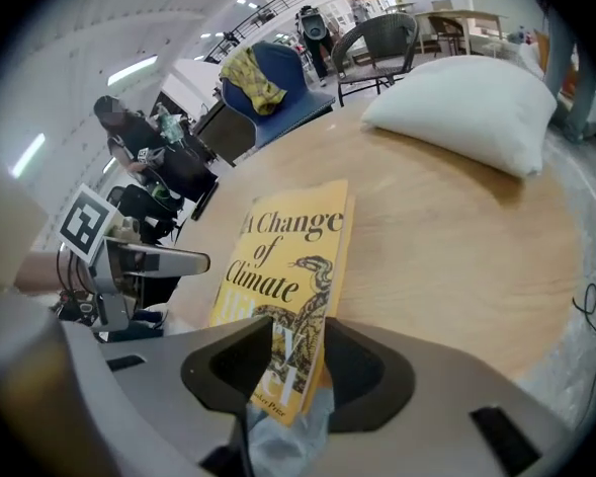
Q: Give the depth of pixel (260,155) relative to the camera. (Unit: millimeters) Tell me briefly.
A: Maybe 413 millimeters.
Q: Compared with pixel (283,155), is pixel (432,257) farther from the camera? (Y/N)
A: N
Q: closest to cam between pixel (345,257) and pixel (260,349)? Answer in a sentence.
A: Pixel (260,349) is the nearer one.
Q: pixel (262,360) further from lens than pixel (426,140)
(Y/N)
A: N
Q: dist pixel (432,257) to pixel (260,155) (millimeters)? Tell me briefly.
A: 460 millimeters or so.
